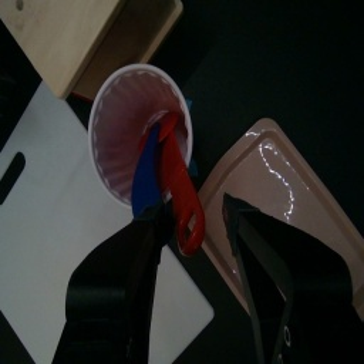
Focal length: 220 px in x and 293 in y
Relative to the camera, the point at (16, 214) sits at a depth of 37.4 centimeters.
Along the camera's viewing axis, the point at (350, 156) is 28.0 centimeters out.
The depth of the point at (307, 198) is 28.9 centimeters.
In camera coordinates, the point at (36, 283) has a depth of 36.9 centimeters.
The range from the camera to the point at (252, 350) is 31.5 centimeters.
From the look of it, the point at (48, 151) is 35.9 centimeters from the camera.
